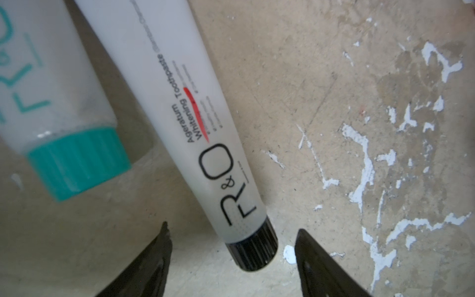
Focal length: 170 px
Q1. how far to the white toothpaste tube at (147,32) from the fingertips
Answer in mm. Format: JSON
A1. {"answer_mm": 108}

